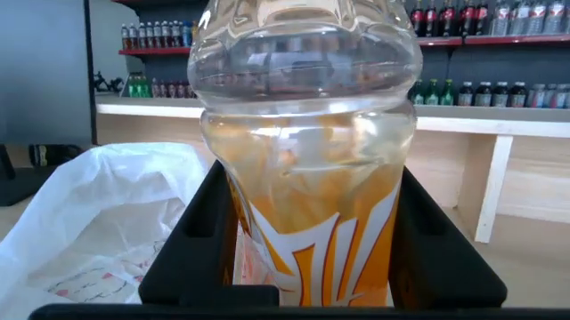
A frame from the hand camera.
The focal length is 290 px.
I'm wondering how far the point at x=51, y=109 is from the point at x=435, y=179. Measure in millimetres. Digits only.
783
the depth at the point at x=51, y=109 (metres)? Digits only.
0.614
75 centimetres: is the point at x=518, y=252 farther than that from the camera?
no
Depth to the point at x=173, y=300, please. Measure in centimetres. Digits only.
6.5
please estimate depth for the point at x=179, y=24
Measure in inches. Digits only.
74.9
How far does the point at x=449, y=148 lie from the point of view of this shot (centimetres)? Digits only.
50.3
